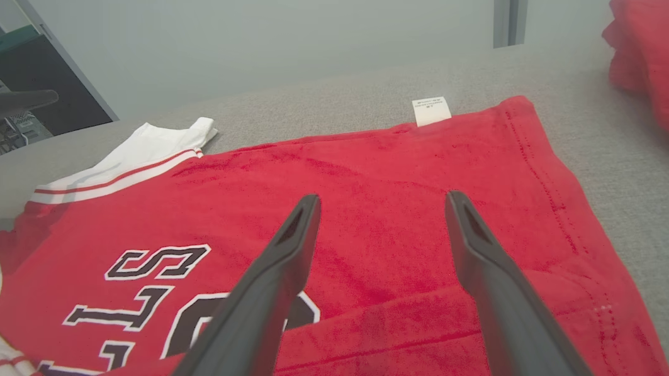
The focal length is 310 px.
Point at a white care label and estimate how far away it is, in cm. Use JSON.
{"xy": [430, 107], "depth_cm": 23.9}
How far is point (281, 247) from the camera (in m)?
0.08
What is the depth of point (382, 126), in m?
0.26
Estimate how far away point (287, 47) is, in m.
0.67
